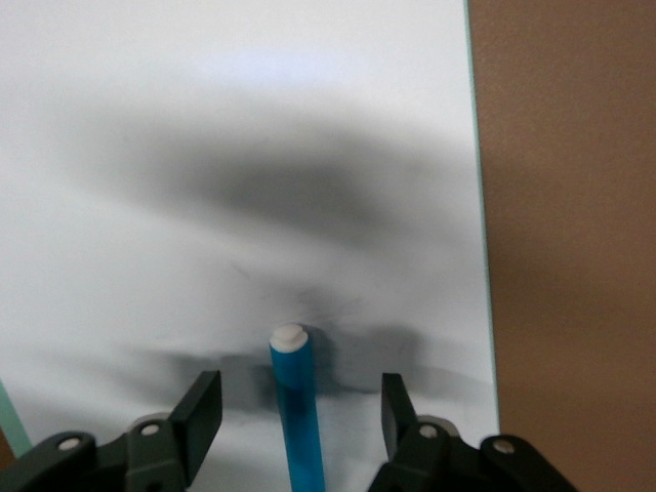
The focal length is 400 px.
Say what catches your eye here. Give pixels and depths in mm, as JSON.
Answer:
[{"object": "blue marker", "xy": [297, 410], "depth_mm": 162}]

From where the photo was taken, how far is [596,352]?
0.17 meters

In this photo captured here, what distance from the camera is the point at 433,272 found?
6.25 inches

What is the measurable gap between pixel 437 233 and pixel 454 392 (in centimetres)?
7.3

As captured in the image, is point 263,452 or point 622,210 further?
point 263,452

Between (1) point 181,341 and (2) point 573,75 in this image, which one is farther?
(1) point 181,341

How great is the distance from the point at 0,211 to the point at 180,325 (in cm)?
8.0

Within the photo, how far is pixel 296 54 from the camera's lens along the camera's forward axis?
136mm

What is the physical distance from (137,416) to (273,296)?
0.09m

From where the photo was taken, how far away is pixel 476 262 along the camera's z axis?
158mm

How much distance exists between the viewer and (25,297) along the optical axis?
6.26 inches

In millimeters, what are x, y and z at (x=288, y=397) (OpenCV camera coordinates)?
(-17, 60, 160)

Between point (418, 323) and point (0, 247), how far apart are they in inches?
6.64

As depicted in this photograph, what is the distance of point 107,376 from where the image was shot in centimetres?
17.0

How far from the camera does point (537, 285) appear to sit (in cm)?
16.3

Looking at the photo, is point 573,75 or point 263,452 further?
point 263,452

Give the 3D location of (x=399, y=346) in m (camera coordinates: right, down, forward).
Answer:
(0.029, 0.042, 0.168)

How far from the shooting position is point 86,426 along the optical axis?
0.18 m
